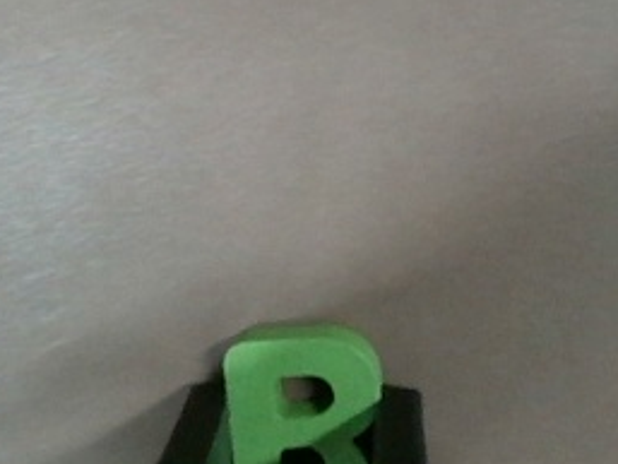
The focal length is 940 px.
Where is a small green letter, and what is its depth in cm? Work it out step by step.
Location: (301, 383)
Edge pixels: (229, 423), (369, 423)
Size in the image = 369 - 229 = 140 px
Real size ≈ 2.2 cm
Distance from the camera = focal length × real size / size in the image = 940 × 2.2 / 140 = 14.8 cm
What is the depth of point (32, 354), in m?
0.156
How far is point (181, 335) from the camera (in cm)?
15.7
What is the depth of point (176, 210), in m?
0.155
